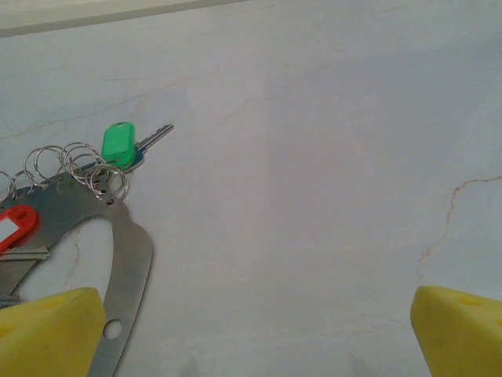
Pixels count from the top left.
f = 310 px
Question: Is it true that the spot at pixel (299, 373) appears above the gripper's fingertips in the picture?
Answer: No.

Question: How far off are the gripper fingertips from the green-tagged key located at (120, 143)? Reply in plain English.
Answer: Estimated at 16.5 centimeters.

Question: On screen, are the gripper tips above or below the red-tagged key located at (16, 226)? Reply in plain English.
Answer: The gripper tips appear below the red-tagged key located at (16, 226) in the image.

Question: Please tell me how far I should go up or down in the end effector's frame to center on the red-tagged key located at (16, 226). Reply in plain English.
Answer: The gripper should go 2.4 centimeters down.

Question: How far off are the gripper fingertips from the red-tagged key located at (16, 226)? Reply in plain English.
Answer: Estimated at 16.0 centimeters.

